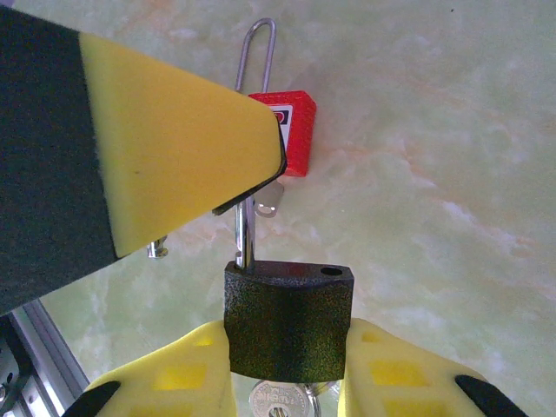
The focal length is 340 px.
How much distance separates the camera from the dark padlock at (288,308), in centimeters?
8.0 cm
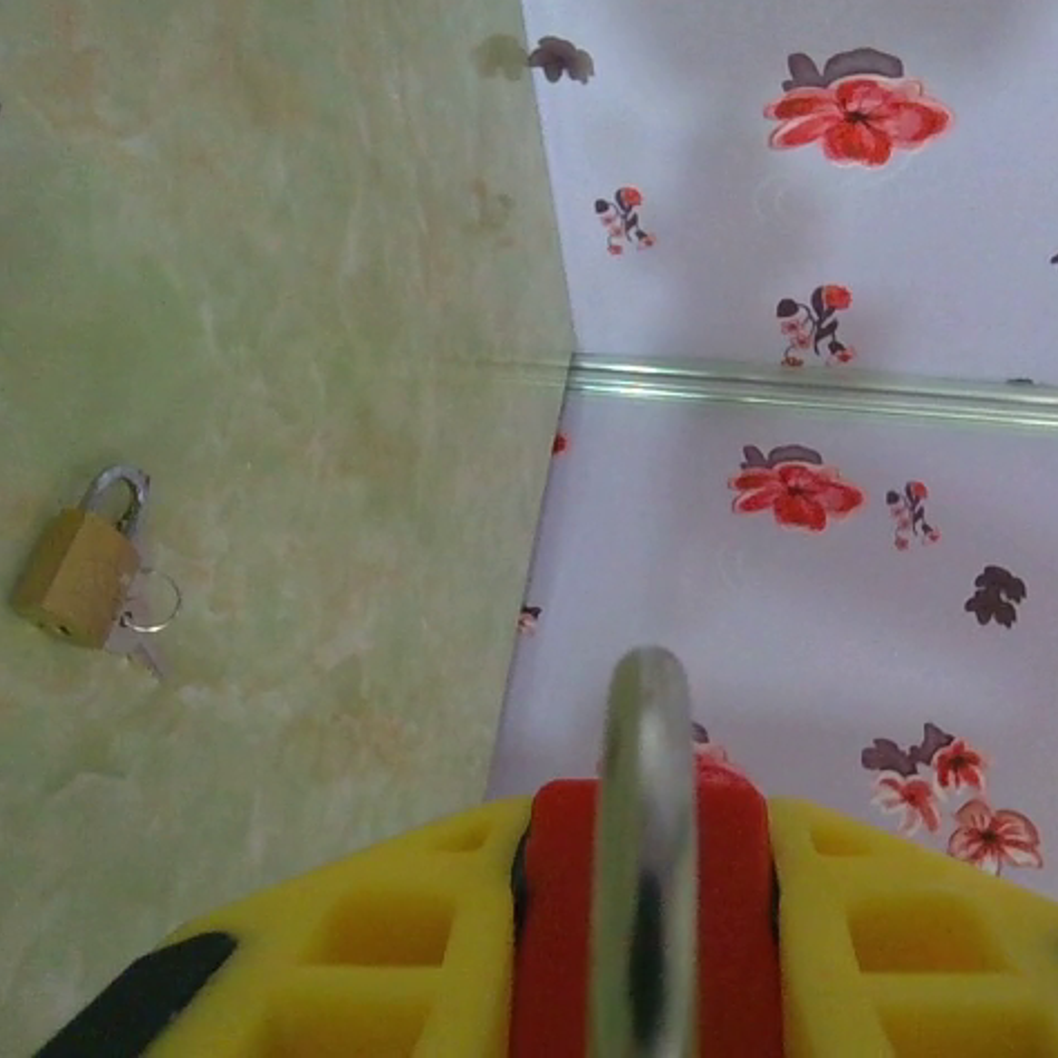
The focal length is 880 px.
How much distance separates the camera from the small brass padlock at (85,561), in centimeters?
19.7 cm
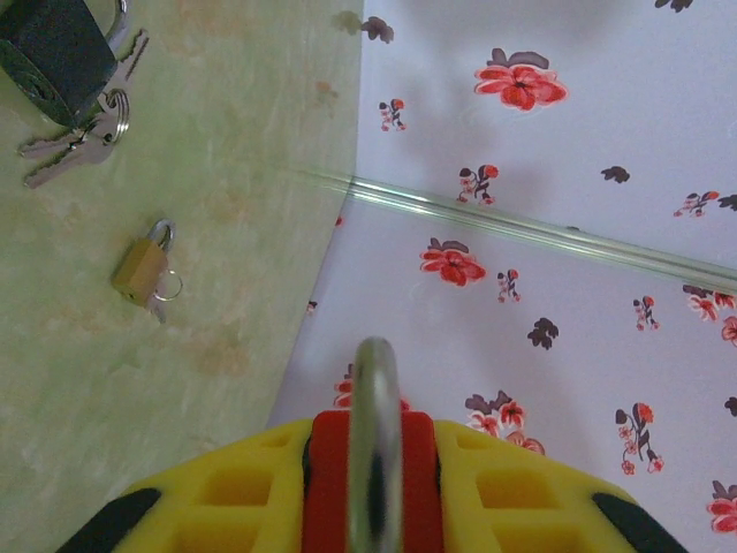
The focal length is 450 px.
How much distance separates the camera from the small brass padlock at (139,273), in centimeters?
20.4 cm
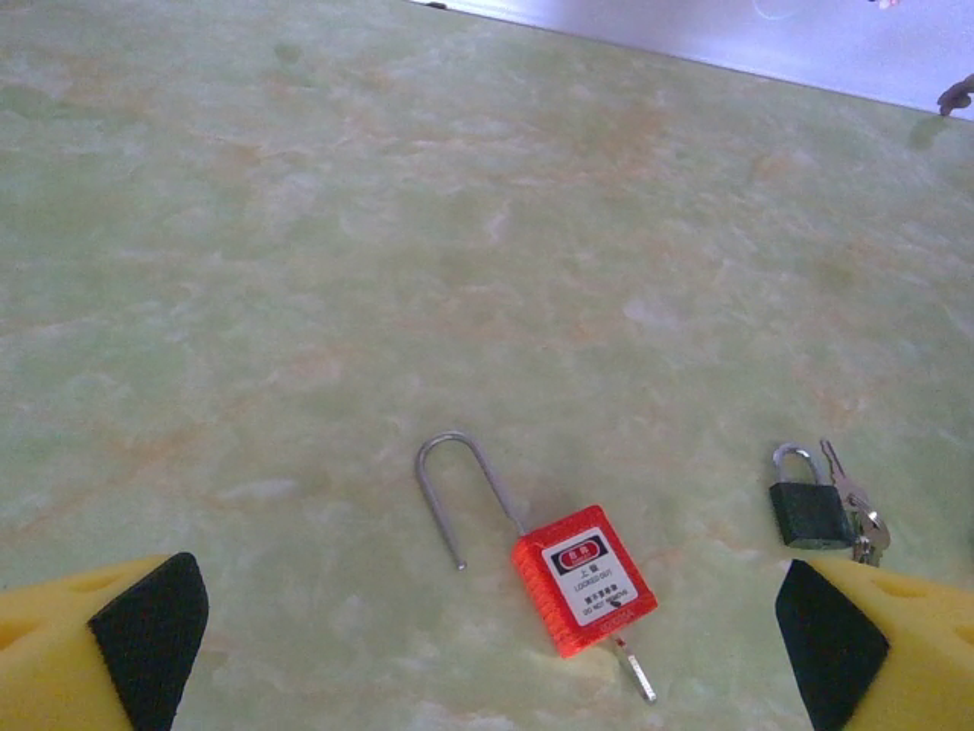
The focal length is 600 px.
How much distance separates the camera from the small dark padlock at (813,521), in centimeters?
26.9 cm
